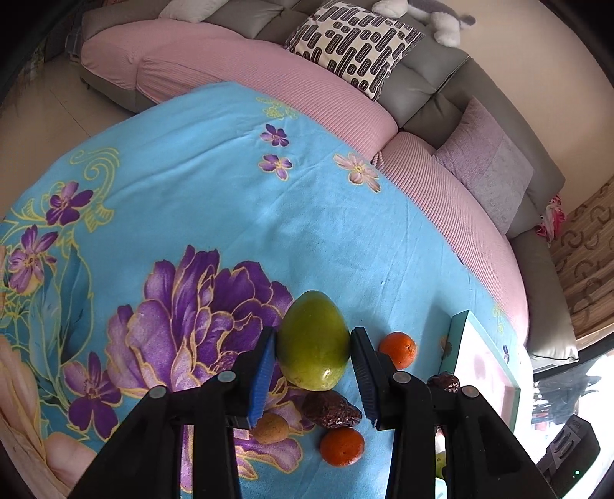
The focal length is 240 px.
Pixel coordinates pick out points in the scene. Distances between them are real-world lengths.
* **measured distance point (220, 87) to point (224, 284):** 13.7 inches
* **distance from camera to point (224, 284):** 6.9 inches
* **dist point (334, 469) to point (499, 256):** 27.1 inches
* **camera depth of point (499, 256):** 20.9 inches
* **point (220, 87) distance from lens:** 11.2 inches
* **distance camera to point (334, 469):** 5.9 inches
* **front-most of point (202, 258), point (203, 418):** point (203, 418)
* **lens-to-point (128, 159) distance:** 6.4 inches
